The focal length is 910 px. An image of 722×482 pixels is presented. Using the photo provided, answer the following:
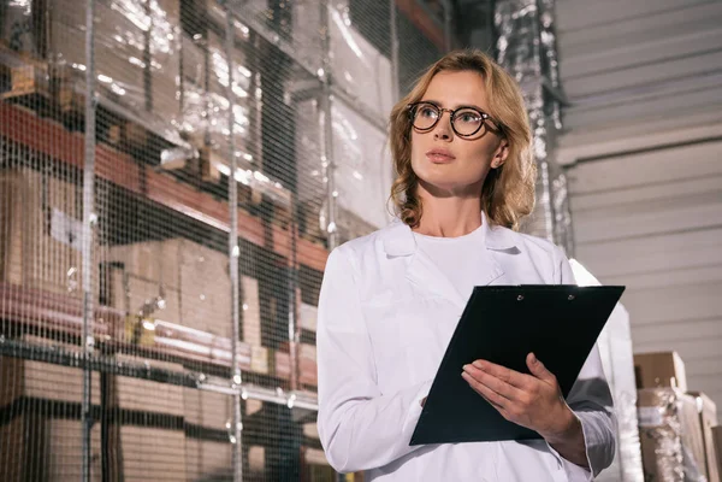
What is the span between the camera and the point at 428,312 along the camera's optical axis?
1551mm

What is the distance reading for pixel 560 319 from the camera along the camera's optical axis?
1.38m

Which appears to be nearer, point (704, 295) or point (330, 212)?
point (330, 212)

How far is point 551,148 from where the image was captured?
291 inches

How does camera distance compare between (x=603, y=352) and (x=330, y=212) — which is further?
(x=330, y=212)

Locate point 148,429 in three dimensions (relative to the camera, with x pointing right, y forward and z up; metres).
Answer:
(-0.89, 3.81, -0.79)

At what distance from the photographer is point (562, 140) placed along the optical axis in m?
7.42

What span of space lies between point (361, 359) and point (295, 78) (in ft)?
13.4

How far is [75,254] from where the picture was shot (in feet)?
11.4

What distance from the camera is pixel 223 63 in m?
4.64

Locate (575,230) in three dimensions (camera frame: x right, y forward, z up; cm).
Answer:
(177, 746, 8)

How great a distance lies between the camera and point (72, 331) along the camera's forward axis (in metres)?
3.40

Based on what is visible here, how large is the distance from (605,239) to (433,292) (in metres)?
6.07

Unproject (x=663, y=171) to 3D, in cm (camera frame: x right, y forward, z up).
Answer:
(241, 722, 55)

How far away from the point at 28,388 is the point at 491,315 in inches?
97.3

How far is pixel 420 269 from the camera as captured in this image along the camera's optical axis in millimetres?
1592

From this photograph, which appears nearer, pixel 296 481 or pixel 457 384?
pixel 457 384

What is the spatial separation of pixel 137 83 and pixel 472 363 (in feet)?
9.84

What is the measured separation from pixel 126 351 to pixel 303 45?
2466mm

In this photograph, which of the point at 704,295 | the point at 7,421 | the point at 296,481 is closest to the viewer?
the point at 7,421

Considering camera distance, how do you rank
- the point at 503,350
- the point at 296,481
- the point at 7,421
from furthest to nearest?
the point at 296,481
the point at 7,421
the point at 503,350

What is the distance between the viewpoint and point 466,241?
67.4 inches

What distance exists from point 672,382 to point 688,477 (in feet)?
1.34
